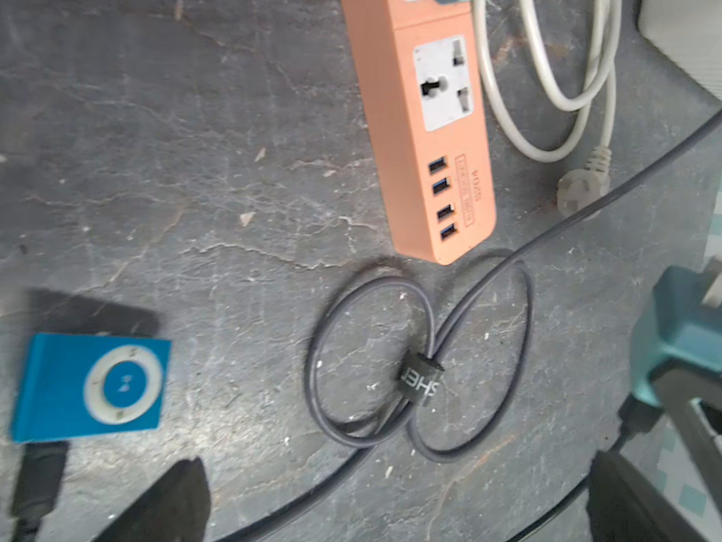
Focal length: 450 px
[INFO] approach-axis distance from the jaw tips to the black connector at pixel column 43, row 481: 28 mm
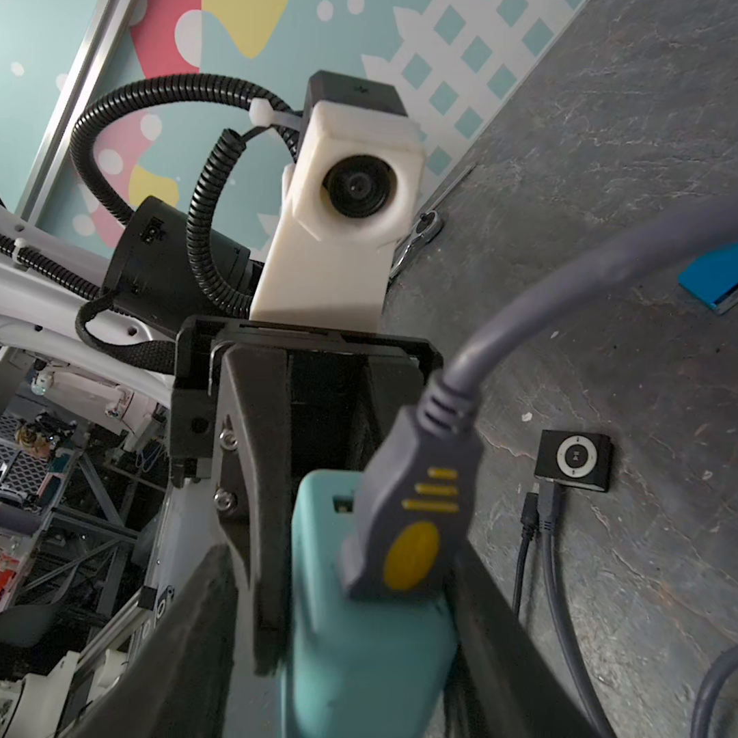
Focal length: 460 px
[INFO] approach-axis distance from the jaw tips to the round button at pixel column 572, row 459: 147 mm
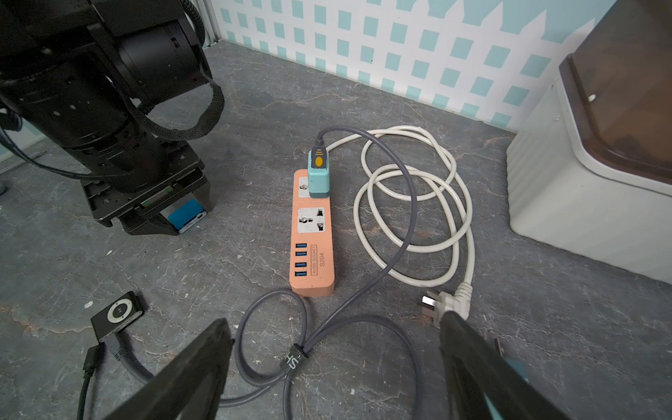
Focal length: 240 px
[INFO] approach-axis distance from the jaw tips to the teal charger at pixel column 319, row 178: 199 mm
